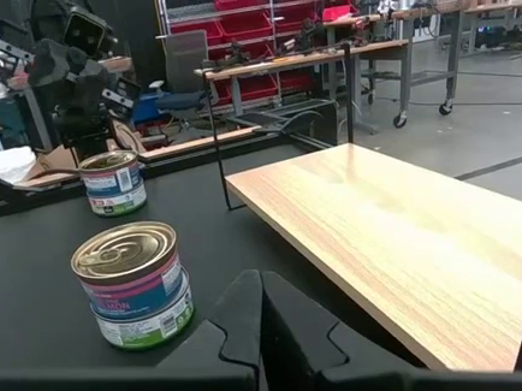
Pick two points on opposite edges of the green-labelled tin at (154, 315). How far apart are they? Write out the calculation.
Actual size ~ 7.6 cm
Edge pixels: (106, 339), (191, 297)
Size in pixels = sqrt((191 - 106)**2 + (339 - 297)**2) = 95 px
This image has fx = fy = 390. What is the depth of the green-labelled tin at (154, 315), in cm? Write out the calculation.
Distance from the camera = focal length * actual size / size in pixels = 390 * 7.6 / 95 = 31.2 cm
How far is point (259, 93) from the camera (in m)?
4.488
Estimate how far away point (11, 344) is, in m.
0.345
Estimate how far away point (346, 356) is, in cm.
6.1
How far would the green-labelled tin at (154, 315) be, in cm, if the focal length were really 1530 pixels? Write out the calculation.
Distance from the camera = focal length * actual size / size in pixels = 1530 * 7.6 / 95 = 122.4 cm
